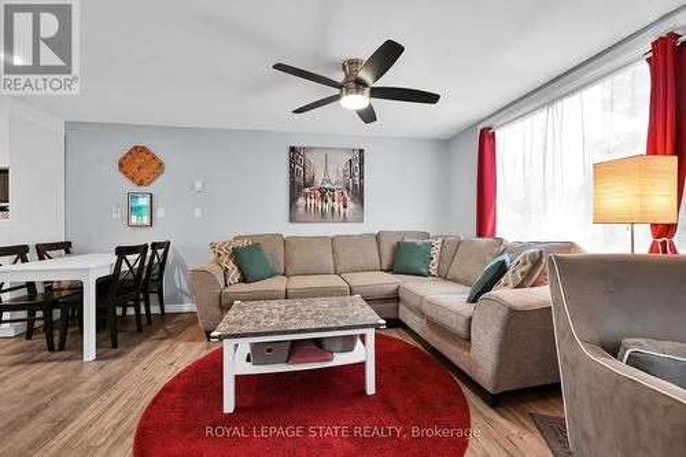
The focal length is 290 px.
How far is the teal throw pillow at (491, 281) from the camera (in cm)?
195.8
